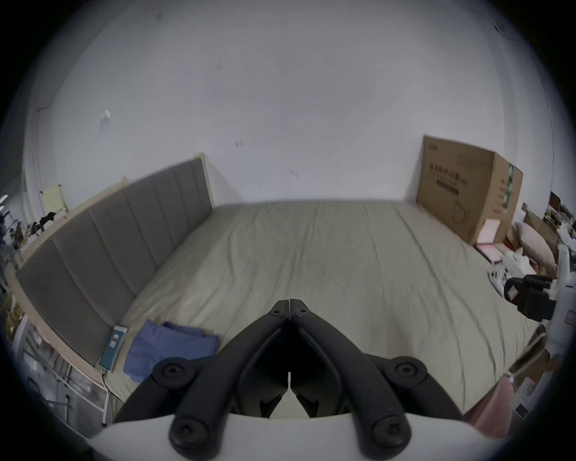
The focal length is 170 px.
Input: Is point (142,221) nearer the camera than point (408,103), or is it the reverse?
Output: point (142,221)
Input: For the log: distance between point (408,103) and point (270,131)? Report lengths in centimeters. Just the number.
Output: 94.8
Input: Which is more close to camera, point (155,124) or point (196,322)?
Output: point (196,322)
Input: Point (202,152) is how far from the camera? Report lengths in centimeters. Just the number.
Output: 95.8
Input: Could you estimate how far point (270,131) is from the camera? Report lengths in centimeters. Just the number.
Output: 90.1
